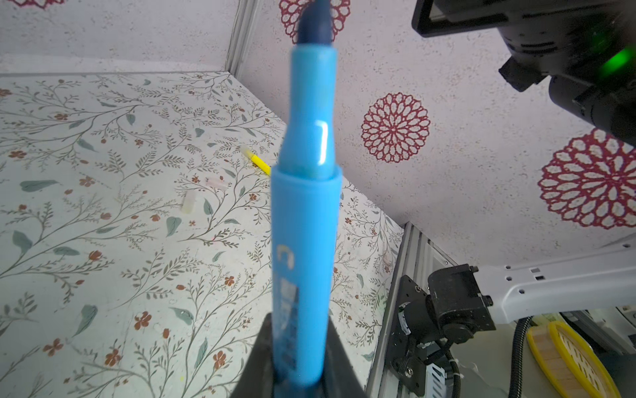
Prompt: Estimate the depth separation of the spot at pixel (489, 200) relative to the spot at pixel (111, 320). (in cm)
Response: ~30.3 cm

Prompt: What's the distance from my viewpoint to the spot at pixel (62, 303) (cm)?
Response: ~22.8 cm

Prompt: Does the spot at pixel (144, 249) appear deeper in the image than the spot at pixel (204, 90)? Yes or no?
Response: No

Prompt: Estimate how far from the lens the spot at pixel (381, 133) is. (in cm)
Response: ~60.9 cm

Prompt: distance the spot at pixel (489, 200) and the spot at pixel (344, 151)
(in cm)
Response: ~38.1 cm

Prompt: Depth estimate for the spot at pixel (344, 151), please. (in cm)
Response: ~68.3 cm

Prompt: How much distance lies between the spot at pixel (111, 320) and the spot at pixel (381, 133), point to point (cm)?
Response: ~63.2 cm

